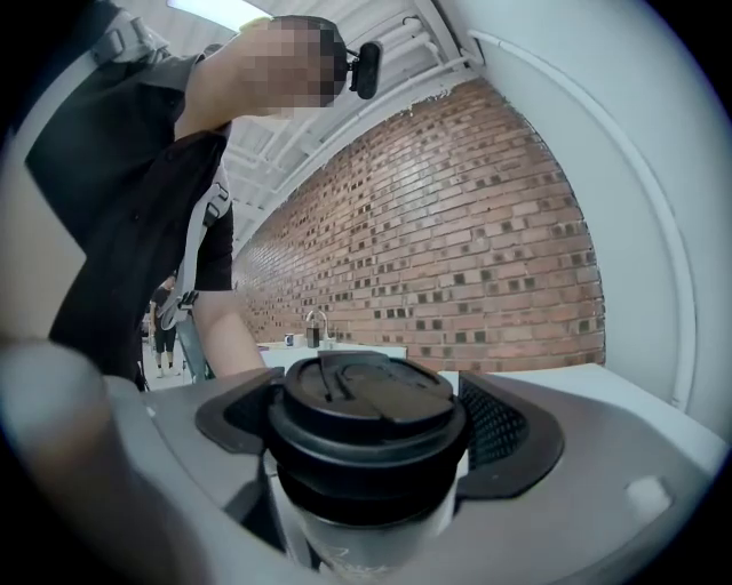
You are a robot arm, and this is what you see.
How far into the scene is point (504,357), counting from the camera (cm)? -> 52.8 centimeters
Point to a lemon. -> This image doesn't seem to have a lemon in it.
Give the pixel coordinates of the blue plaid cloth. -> I can't tell, because I don't see any blue plaid cloth.
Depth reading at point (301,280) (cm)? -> 140.2 centimeters
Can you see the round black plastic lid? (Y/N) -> Y
